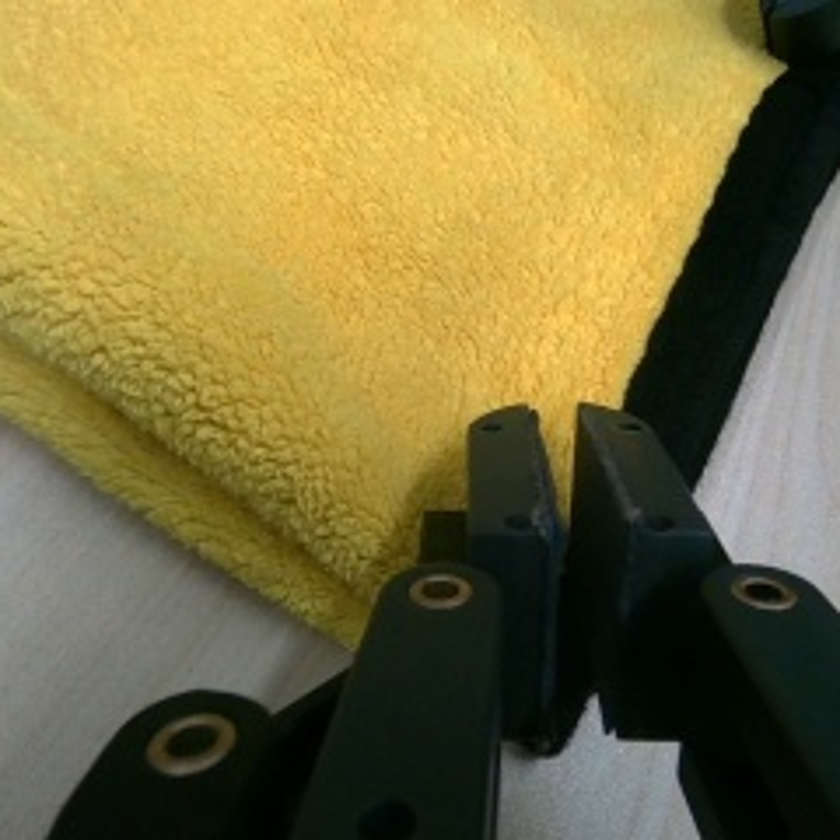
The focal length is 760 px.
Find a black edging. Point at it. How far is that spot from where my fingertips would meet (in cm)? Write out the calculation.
Where the fingertips would meet: pixel (555, 463), depth ≈ 11.2 cm
Black edging: pixel (799, 134), depth ≈ 16.8 cm
Forward = object depth − fingertip depth = 16.8 − 11.2 = 5.6 cm
Right of the fingertips ≈ 6.0 cm
Down from the fingertips ≈ -7.0 cm
Total distance = √(forward² + right² + down²) = √(5.6² + 6.0² + (-7.0)²) = 10.8 cm
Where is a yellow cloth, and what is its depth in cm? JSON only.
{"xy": [257, 232], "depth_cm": 10.5}
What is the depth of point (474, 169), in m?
0.133
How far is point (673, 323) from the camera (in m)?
0.132
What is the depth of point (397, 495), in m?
0.092
